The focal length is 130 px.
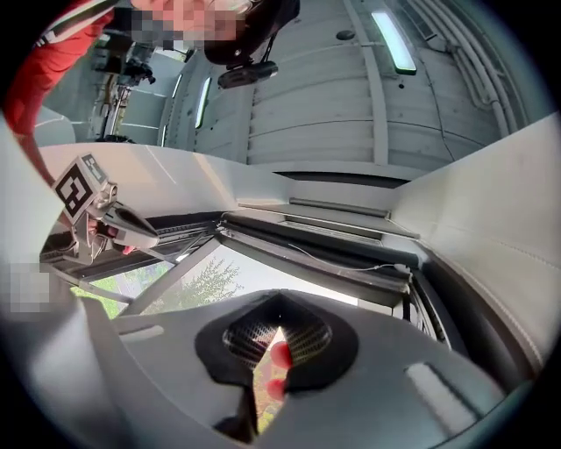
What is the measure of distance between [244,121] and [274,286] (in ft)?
7.117

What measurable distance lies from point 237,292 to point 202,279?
14.9 cm

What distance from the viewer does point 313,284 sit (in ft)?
1.123

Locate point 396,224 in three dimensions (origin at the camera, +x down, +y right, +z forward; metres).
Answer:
(0.001, 0.607, 0.559)

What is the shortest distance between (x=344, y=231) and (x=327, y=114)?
4.022 feet

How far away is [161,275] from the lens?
369 mm

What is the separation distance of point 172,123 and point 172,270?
375.6 centimetres

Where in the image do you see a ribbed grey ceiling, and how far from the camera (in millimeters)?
(298, 105), 1258 millimeters

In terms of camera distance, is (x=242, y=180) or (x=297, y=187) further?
(x=297, y=187)

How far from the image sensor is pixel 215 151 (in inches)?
84.00

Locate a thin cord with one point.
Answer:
(353, 267)

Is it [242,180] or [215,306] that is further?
[242,180]

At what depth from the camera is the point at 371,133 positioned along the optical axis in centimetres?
94.8

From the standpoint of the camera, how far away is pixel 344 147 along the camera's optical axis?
3.659 feet

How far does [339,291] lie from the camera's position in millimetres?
304

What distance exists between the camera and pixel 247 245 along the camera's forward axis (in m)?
0.456

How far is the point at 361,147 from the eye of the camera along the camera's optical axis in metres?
1.031

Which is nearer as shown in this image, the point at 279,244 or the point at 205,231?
the point at 279,244

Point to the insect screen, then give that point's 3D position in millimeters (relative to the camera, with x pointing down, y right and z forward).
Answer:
[316, 245], at (55, 99, 349)

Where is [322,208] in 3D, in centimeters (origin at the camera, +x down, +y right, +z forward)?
(-12.7, 33.0, 99.4)
